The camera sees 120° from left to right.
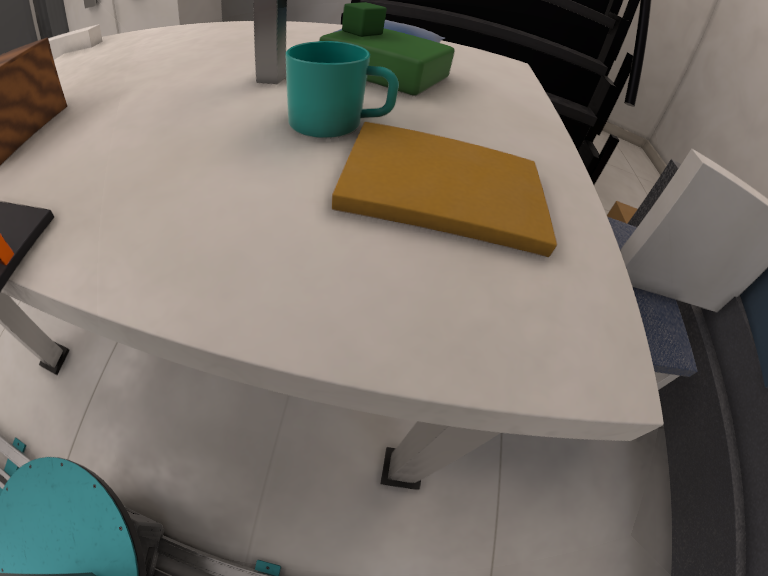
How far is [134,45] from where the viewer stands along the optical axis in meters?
0.617

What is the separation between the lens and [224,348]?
0.219 meters

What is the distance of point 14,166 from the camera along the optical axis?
31.0 cm

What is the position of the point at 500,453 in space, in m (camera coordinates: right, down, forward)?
(0.322, 0.458, 0.905)

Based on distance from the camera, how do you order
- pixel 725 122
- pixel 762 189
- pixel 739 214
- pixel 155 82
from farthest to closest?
pixel 725 122 > pixel 762 189 > pixel 739 214 > pixel 155 82

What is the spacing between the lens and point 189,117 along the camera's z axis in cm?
38.8

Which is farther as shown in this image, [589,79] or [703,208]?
[589,79]

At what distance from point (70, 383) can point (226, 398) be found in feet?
1.824

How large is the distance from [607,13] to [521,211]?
6.063 ft

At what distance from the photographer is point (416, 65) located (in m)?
0.435

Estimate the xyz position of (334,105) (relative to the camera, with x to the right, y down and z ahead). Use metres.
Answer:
(-0.051, -0.188, 0.343)

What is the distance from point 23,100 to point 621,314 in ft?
2.747

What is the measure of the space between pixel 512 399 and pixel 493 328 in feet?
0.180

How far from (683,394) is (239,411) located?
1.235 metres

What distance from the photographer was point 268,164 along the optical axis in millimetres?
338

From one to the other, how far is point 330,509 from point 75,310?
0.769 meters

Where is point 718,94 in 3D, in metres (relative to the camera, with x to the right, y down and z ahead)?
(2.314, -1.339, 1.506)

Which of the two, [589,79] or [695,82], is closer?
[589,79]

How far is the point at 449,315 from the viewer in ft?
0.843

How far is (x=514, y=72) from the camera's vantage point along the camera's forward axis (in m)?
0.654

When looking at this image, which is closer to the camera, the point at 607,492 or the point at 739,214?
the point at 739,214

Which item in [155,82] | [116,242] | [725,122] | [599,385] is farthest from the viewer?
[725,122]

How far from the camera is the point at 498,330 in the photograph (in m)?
0.255
